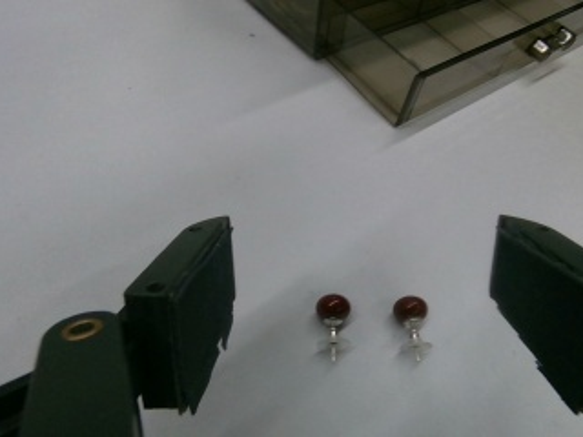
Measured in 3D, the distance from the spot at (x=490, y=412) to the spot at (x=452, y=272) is 4.9 centimetres.
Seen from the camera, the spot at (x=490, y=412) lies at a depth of 11.9 centimetres.
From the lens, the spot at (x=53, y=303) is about 13.4 centimetres away.
